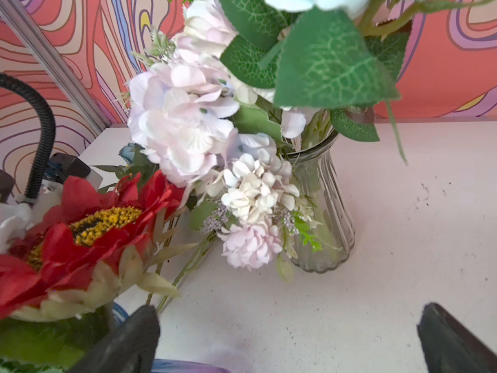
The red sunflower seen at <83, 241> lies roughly 9.9 centimetres from the fingertips.
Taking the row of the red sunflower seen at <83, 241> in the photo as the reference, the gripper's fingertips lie below it.
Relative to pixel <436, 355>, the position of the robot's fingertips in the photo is higher.
